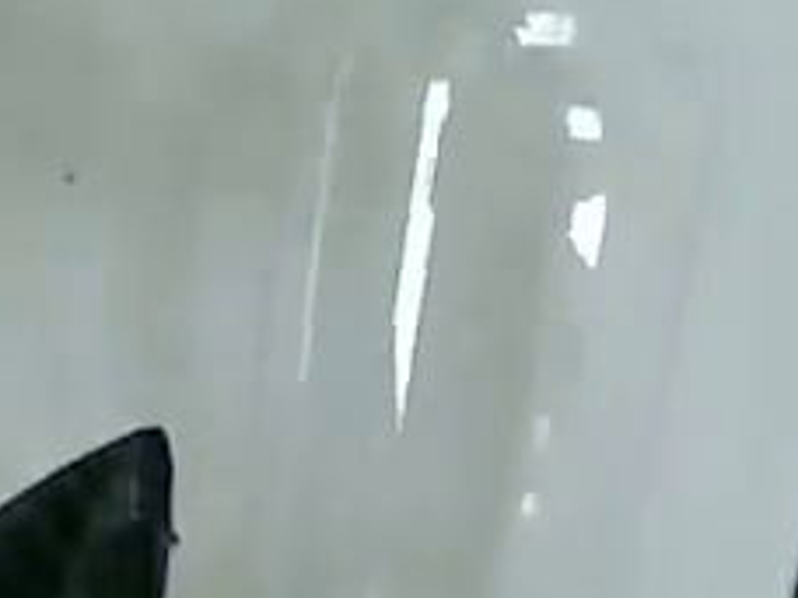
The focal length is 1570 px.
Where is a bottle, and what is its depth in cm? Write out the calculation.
Position in the image: (484, 271)
Edges: (268, 360), (656, 414)
Apparent size = sqrt((656 - 268)^2 + (414 - 360)^2) = 392 px
Real size: about 4.4 cm
Depth = focal length * real size / apparent size = 1570 * 4.4 / 392 = 17.6 cm
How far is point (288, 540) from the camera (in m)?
0.180
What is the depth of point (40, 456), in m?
0.176
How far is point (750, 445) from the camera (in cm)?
17.9
